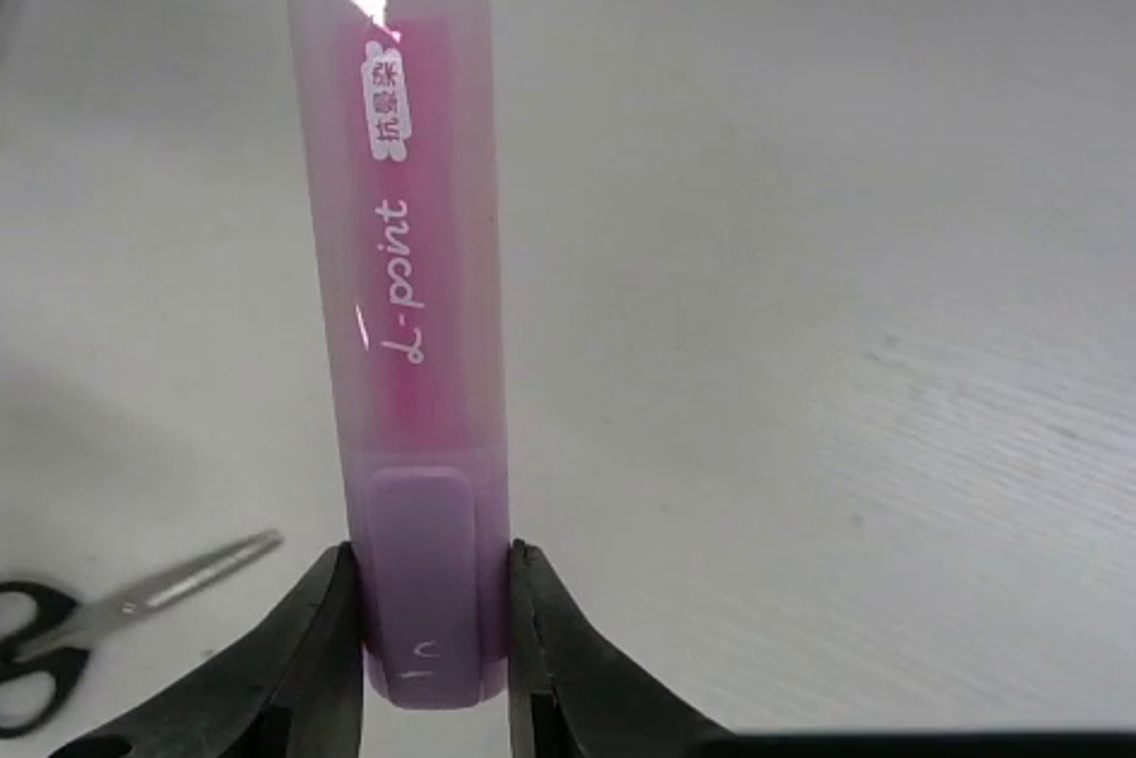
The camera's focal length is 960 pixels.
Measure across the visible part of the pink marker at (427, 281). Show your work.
Real size: about 2.3 cm
Opposite edges: (320, 285), (495, 279)
Size in pixels = sqrt((495 - 320)^2 + (285 - 279)^2) = 175 px
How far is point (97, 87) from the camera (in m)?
0.434
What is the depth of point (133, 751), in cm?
7.2
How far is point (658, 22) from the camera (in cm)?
35.0
